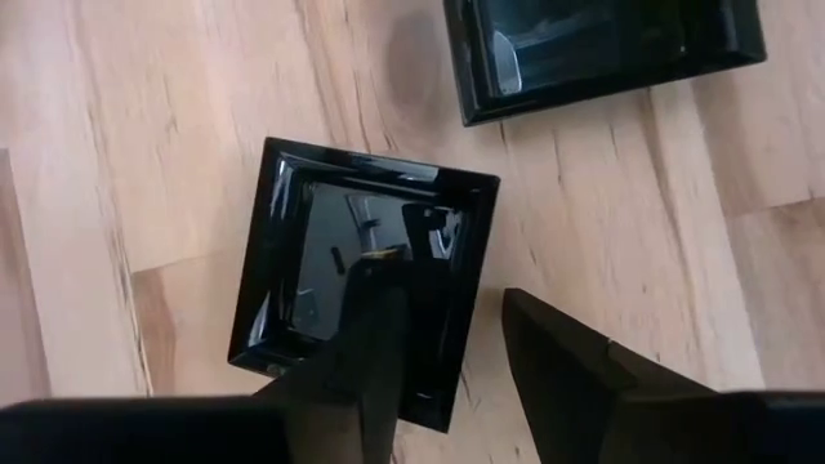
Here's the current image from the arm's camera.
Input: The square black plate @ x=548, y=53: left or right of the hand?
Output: right
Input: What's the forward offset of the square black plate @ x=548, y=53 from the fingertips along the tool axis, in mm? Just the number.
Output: 9
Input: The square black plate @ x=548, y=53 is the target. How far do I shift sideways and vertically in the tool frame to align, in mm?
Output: right: 19 / up: 61
